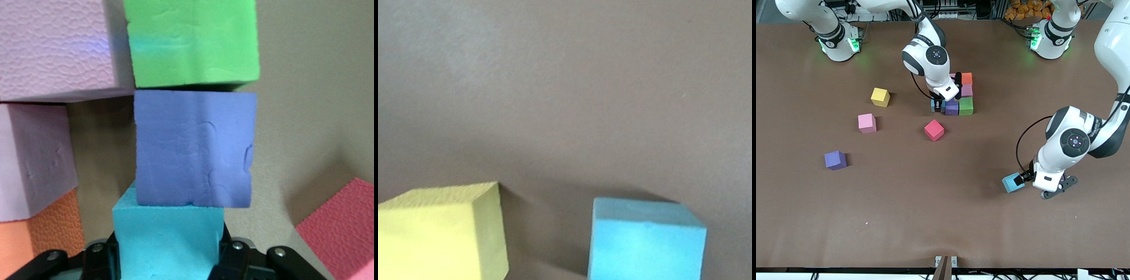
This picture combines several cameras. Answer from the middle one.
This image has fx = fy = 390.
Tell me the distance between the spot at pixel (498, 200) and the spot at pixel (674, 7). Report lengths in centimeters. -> About 17.4cm
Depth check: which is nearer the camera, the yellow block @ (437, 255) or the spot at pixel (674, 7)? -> The yellow block @ (437, 255)
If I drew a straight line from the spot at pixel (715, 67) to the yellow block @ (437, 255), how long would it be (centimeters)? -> About 20.7cm
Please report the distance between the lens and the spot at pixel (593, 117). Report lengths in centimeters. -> About 26.5cm
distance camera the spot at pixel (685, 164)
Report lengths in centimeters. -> About 26.2cm
